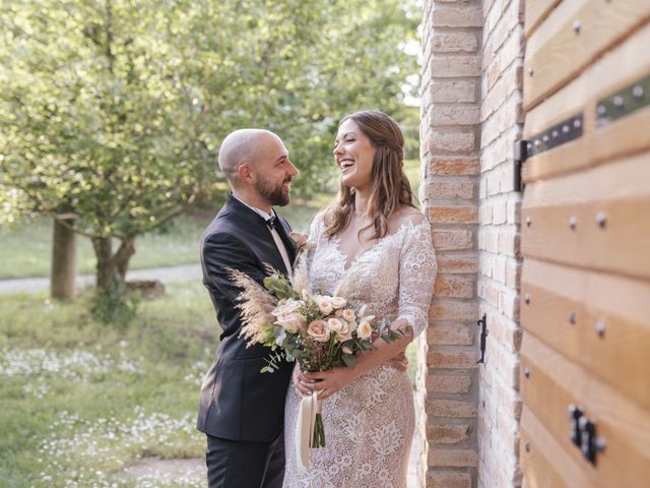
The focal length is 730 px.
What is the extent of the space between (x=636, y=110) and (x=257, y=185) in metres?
2.41

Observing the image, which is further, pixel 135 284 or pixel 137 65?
pixel 135 284

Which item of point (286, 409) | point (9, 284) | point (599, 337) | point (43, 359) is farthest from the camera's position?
point (9, 284)

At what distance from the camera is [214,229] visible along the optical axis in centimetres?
330

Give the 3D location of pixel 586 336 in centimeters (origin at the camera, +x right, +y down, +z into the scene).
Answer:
(53, 19, 149)

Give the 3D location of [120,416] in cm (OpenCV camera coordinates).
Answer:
(-194, 163, 695)

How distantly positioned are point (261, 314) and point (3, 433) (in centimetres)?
466

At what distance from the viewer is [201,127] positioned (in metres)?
9.30

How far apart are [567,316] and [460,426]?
5.74ft

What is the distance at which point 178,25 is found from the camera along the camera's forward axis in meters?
8.80

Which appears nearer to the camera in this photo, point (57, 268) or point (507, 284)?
point (507, 284)

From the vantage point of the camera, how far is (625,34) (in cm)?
127

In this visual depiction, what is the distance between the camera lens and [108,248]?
35.1 feet

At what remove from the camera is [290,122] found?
9.44m

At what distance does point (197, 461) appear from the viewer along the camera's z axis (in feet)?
20.0

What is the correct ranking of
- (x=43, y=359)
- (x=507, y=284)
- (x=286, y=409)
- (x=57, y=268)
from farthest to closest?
(x=57, y=268)
(x=43, y=359)
(x=286, y=409)
(x=507, y=284)

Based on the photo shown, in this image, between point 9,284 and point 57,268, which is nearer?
point 57,268

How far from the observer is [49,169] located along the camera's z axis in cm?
929

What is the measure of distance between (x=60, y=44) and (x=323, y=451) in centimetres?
775

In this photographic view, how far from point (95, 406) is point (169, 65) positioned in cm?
422

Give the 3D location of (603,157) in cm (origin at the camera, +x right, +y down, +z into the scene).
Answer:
(52, -16, 138)

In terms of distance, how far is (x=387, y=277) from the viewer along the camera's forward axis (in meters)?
3.04

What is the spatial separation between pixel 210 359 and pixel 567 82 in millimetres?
8161
